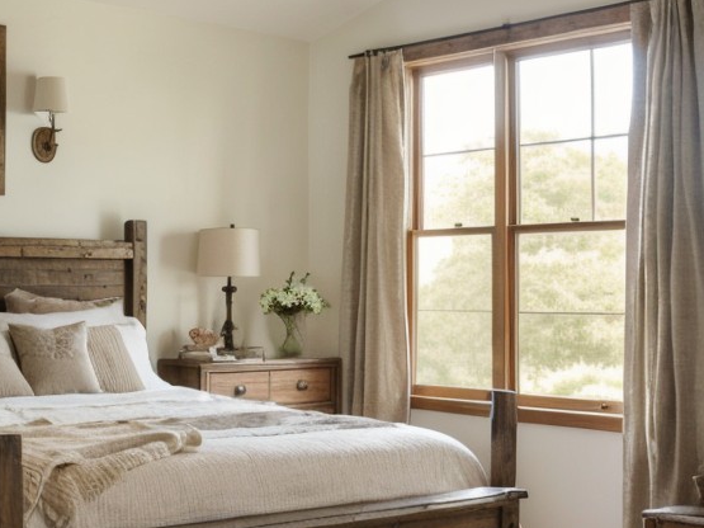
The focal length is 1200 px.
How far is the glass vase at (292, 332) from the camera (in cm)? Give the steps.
Edge pixels: (290, 312), (292, 358)
Real span ≈ 23.3 cm
Apparent span = √((292 − 290)² + (358 − 312)²) = 46 px
Distance from the camera = focal length × real span ÷ apparent span = 1200 × 23.3 ÷ 46 = 607.8 cm
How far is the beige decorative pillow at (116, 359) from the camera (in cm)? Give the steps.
Edge pixels: (100, 325), (124, 392)
Real span ≈ 28.9 cm
Apparent span = √((124 − 100)² + (392 − 325)²) = 71 px
Distance from the camera = focal length × real span ÷ apparent span = 1200 × 28.9 ÷ 71 = 488.5 cm
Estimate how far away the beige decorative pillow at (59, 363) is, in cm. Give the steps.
Edge pixels: (9, 325), (98, 392)
Real span ≈ 43.0 cm
Apparent span = √((98 − 9)² + (392 − 325)²) = 111 px
Distance from the camera = focal length × real span ÷ apparent span = 1200 × 43.0 ÷ 111 = 464.9 cm
